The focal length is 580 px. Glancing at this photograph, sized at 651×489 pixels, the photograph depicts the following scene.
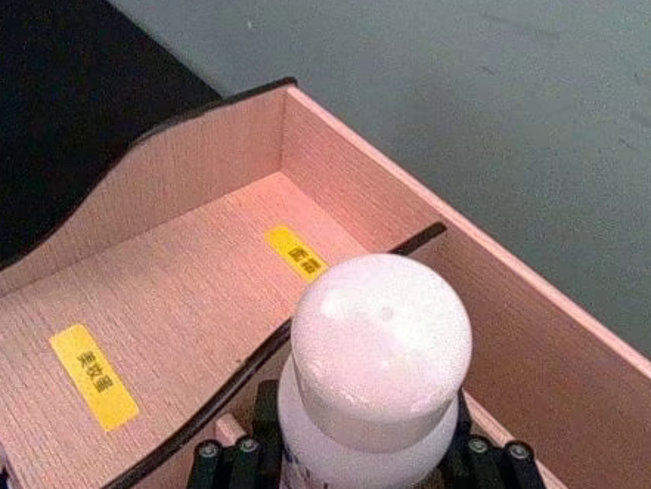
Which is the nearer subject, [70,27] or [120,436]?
[120,436]

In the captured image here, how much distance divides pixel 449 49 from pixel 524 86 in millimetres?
48

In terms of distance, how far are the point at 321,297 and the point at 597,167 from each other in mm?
213

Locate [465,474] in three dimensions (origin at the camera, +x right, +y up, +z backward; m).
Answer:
(0.033, -0.054, -0.138)

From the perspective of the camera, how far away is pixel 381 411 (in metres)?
0.109

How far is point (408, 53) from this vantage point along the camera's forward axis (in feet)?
1.095

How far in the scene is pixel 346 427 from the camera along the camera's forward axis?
11.7 cm

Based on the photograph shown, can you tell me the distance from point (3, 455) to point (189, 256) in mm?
107

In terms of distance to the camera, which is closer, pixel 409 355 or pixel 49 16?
pixel 409 355

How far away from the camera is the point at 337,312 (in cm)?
11.5

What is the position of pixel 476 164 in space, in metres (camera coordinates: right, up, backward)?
(0.087, 0.046, -0.334)

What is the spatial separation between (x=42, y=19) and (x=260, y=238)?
42.5 cm

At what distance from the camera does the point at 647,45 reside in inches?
9.22

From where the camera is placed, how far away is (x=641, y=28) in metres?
0.233

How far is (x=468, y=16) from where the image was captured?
0.291 metres

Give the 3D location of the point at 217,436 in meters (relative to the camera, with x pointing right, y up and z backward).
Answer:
(-0.037, -0.065, -0.201)

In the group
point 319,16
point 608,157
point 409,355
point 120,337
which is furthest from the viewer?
point 319,16

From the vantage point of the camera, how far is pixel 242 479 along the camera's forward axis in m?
0.132

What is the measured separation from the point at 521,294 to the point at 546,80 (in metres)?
0.118

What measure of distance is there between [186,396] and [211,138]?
0.380ft

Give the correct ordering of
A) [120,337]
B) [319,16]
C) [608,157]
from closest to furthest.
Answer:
[120,337] → [608,157] → [319,16]

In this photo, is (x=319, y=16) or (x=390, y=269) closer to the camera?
(x=390, y=269)

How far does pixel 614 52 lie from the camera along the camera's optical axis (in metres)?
0.246
